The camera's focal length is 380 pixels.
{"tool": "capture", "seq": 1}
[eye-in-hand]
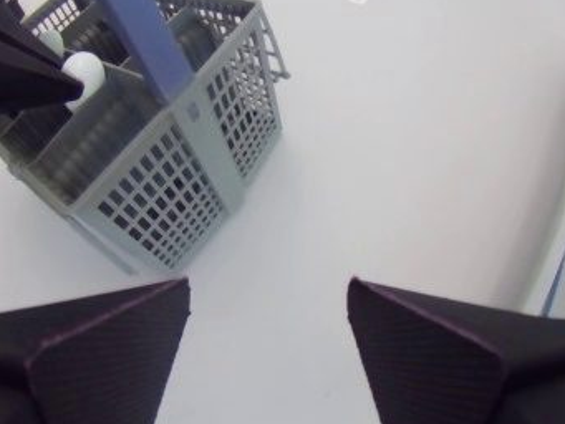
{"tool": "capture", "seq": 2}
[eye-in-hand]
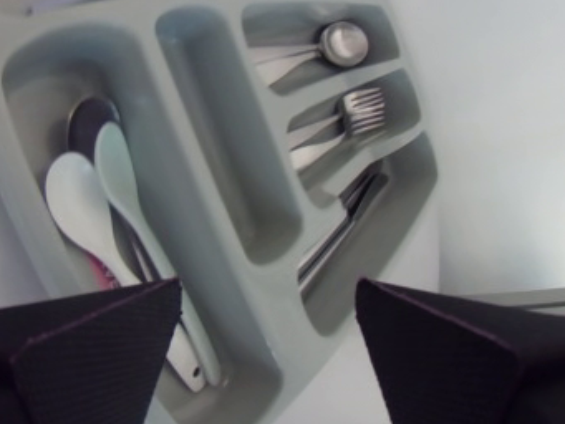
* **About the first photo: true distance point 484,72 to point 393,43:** 9.0cm
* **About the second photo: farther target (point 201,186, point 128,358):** point 201,186
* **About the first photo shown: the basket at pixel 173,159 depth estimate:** 18.6cm
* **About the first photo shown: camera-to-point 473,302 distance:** 21.2cm
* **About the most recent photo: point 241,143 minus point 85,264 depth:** 4.7cm
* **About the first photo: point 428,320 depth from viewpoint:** 6.7cm
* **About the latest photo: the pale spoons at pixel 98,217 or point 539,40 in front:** the pale spoons at pixel 98,217
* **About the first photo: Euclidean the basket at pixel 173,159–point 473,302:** 19.7cm
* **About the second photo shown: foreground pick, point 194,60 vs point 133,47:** point 133,47
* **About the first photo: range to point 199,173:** 20.4cm
